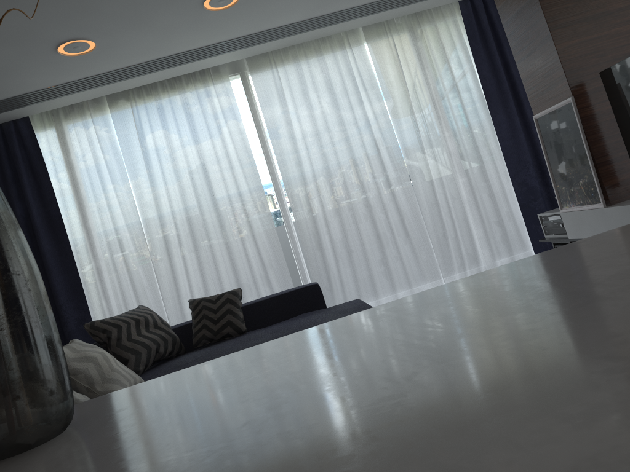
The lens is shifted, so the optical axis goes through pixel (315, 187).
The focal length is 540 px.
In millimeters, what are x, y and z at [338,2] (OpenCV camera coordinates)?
(187, -1461, 4293)

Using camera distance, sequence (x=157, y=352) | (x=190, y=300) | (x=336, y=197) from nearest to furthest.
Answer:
1. (x=157, y=352)
2. (x=190, y=300)
3. (x=336, y=197)

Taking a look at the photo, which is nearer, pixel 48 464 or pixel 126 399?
pixel 48 464

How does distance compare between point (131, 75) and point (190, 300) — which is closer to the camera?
point (190, 300)

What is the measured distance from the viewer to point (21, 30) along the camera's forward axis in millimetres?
3275

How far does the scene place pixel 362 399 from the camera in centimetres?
34

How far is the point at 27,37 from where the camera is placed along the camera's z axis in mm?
3380

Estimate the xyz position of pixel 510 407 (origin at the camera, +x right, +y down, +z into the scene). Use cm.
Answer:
(9, 11, 26)

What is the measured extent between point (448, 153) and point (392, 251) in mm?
1032

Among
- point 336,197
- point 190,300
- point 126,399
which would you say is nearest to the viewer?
point 126,399

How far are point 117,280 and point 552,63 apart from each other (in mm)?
3786

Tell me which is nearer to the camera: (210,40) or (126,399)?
(126,399)

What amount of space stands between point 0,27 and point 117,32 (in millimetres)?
709

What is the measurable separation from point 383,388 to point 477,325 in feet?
0.40

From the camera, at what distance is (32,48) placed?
11.6 feet

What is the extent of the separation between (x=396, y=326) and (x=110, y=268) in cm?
464

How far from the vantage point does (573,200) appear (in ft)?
11.8

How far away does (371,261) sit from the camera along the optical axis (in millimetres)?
4832

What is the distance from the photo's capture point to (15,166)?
15.4 ft

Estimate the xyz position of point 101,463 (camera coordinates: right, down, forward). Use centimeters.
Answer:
(-15, 19, 37)

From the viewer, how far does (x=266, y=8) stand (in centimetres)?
401

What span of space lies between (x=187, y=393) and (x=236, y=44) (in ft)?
13.9

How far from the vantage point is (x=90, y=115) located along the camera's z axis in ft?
15.7
